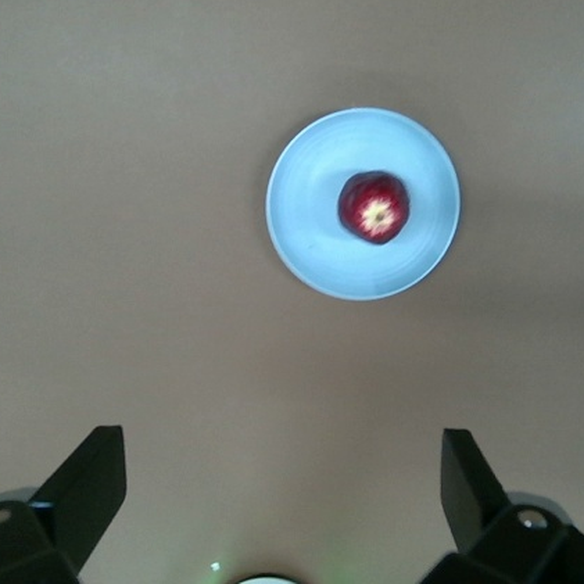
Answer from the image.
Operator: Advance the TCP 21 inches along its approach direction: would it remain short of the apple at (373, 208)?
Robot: No.
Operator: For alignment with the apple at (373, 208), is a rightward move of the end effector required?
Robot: Yes.
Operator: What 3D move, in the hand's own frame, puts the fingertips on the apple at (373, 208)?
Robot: Right: 2.5 inches, up: 3.0 inches, forward: 13.4 inches.
